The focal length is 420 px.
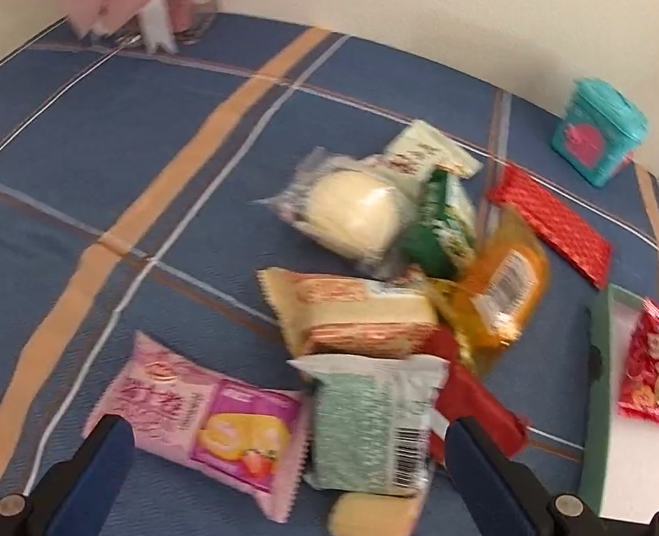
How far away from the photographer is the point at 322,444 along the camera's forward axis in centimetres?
17.3

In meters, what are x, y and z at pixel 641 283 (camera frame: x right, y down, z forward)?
(0.282, 0.006, 0.294)

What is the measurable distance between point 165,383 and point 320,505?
9.8cm

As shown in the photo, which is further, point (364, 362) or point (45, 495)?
point (364, 362)

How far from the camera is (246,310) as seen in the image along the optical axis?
9.29 inches

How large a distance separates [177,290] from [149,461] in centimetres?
10.3

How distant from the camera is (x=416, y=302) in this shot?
0.215 m

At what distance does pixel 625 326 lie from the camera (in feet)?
0.867

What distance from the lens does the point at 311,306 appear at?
0.200 metres

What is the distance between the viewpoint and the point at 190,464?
0.164 m

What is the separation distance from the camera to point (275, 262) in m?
0.257

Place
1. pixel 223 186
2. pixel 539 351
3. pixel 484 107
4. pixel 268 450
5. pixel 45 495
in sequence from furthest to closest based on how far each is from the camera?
pixel 484 107 → pixel 223 186 → pixel 539 351 → pixel 268 450 → pixel 45 495

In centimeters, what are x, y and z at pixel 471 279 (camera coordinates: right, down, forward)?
(7.7, 0.5, 21.4)

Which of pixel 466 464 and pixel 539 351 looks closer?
pixel 466 464

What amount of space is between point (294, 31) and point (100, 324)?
405 millimetres

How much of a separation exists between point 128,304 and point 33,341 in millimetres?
68

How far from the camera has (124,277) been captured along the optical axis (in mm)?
236

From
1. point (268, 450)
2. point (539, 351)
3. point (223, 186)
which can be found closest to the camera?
point (268, 450)

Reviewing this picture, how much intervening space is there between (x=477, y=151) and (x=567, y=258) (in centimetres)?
12.4

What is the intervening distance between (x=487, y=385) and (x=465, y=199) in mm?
120

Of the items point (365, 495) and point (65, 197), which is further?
point (65, 197)

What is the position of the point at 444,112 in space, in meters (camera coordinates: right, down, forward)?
(0.115, -0.153, 0.376)

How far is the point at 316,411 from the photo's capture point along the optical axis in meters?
0.174
